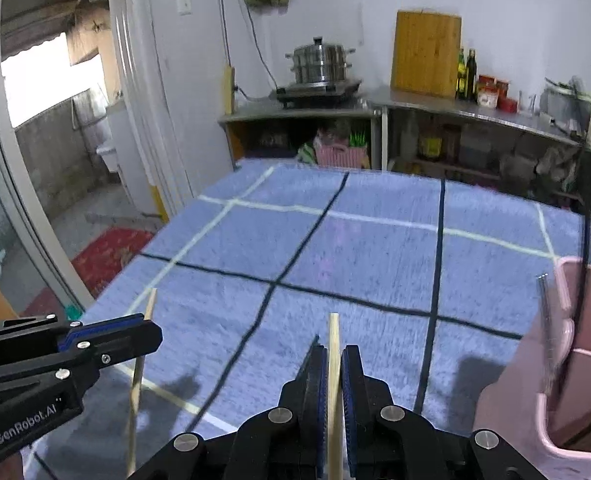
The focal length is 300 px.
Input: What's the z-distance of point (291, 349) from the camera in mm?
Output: 257 millimeters.
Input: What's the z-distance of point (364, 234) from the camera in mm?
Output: 380 millimeters.
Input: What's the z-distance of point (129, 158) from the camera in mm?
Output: 1697 millimeters.
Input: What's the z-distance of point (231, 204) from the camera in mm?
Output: 499 millimeters.
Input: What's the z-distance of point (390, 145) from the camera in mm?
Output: 1225 millimeters.
